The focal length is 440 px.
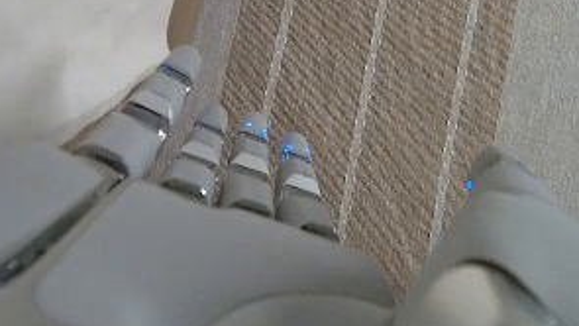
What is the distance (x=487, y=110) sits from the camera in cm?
50.6

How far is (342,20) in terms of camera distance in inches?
19.44

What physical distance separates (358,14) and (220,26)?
16.0 centimetres

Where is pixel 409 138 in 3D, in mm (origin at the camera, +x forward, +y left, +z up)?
(503, -141, 28)

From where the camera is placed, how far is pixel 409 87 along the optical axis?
501 mm

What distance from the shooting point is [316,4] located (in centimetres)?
49.2

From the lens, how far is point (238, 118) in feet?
1.62

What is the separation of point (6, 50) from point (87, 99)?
0.235ft

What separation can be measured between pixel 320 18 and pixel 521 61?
247mm

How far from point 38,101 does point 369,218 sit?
374 mm

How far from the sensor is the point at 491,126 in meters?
0.51

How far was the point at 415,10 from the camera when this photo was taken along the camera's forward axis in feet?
1.63

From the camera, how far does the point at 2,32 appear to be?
0.556 ft

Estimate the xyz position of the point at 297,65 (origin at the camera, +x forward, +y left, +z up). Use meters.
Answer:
(0.494, -0.010, 0.105)

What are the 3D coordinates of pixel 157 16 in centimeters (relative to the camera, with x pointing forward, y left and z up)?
(33.4, 10.2, 10.7)

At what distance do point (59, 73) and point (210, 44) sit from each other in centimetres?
28.3

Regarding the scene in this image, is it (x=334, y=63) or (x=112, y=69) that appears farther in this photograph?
(x=334, y=63)

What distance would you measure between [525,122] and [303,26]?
28.5 centimetres

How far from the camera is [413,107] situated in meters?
0.50
